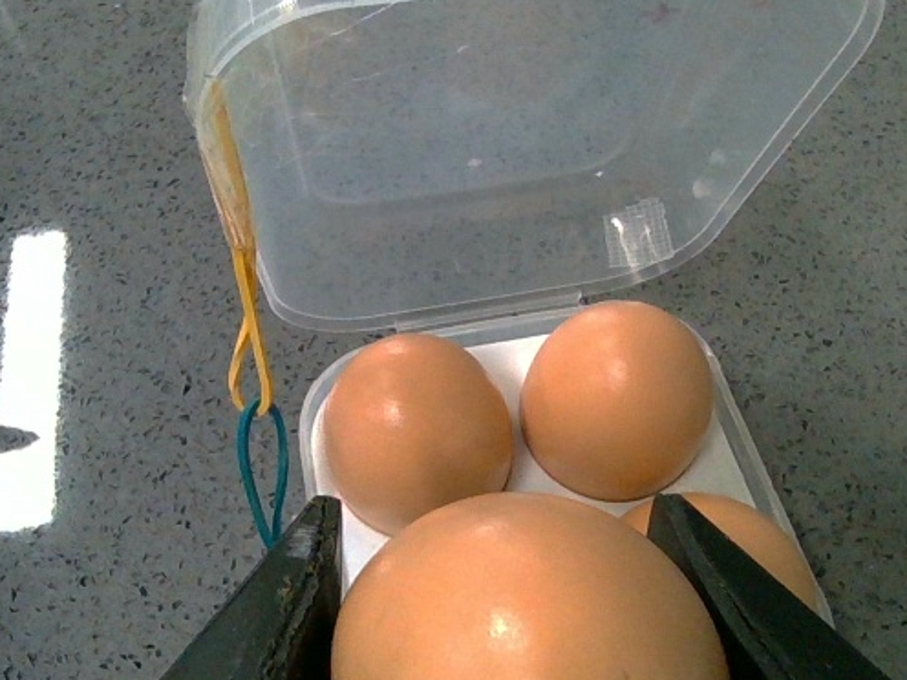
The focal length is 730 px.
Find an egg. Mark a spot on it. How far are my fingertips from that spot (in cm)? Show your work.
Where the fingertips would meet: at (478, 522), depth: about 10.0 cm
Egg: at (523, 646), depth: about 6.5 cm
Forward = object depth - fingertip depth = 6.5 - 10.0 = -3.5 cm
Right of the fingertips: about 0.1 cm
Down from the fingertips: about 0.3 cm
Distance = sqrt(forward^2 + right^2 + down^2) = sqrt((-3.5)^2 + 0.1^2 + 0.3^2) = 3.5 cm
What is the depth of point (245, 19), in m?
0.087
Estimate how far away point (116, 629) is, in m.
0.175
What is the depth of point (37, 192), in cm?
25.4
